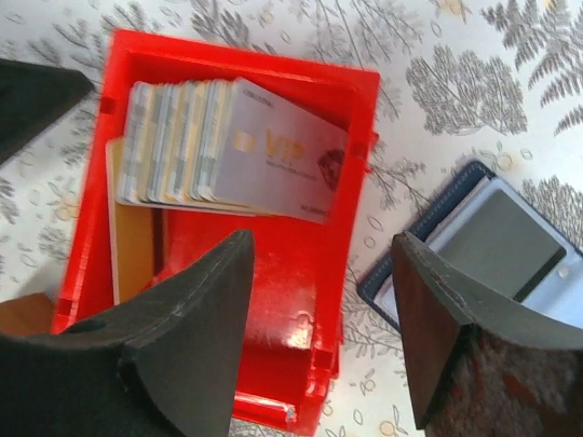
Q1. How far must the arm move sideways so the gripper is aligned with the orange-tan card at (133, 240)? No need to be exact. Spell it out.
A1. four inches to the left

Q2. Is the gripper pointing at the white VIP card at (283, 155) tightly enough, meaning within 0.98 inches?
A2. no

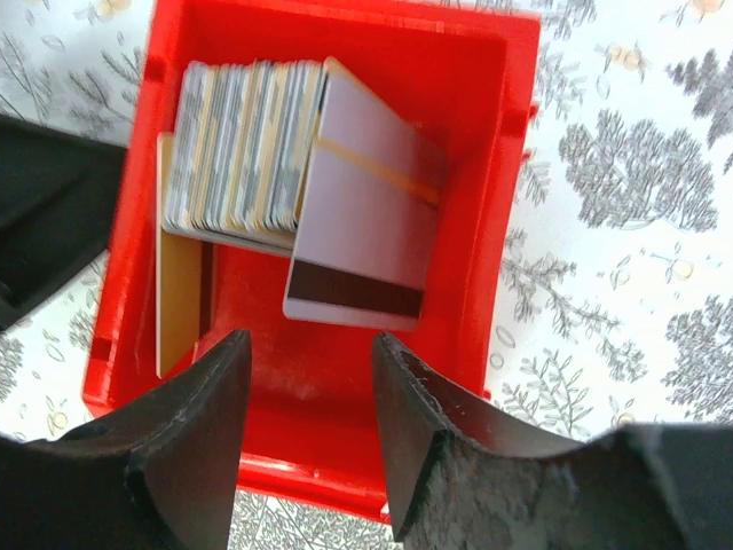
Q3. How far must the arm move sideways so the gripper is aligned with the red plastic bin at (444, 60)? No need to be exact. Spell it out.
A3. two inches to the right

